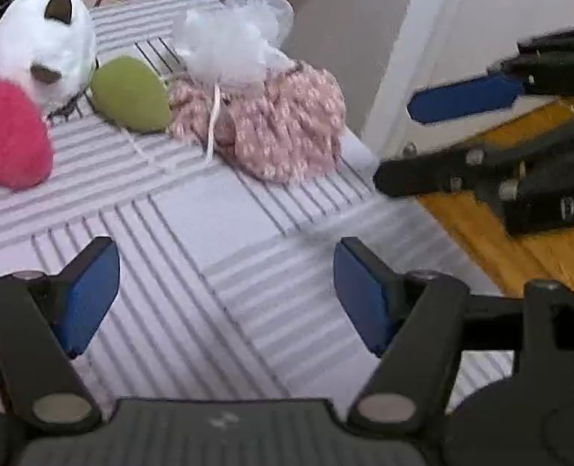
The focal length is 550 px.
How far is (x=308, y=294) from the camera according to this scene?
29.6 cm

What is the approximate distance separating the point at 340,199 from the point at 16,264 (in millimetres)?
192

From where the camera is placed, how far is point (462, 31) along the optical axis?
3.335 ft

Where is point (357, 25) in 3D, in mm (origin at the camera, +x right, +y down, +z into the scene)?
(138, -380, 973)

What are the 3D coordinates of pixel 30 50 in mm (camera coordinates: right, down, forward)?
(-148, -103, 283)

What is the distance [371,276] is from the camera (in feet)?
0.391

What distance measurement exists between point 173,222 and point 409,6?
0.729 m

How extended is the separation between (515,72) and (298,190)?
0.151m

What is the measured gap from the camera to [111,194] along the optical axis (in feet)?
1.001

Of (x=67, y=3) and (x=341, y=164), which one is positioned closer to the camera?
(x=67, y=3)

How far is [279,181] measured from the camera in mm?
333

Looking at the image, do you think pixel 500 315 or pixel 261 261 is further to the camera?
pixel 261 261

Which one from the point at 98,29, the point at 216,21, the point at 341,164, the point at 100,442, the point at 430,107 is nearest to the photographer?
the point at 100,442

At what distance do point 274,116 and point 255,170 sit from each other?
34 mm

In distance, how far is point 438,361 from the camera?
0.078m

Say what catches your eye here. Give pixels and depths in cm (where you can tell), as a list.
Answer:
- white mesh puff (233, 44)
- striped table (215, 224): 30.9 cm
- red plush strawberry (4, 144): 26.8 cm
- green sponge (130, 102): 31.9 cm
- pink floral cloth (275, 128): 32.2 cm
- white plush (44, 44): 28.5 cm

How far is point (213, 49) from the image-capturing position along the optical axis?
0.324 m

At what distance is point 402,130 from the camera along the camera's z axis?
119.0cm
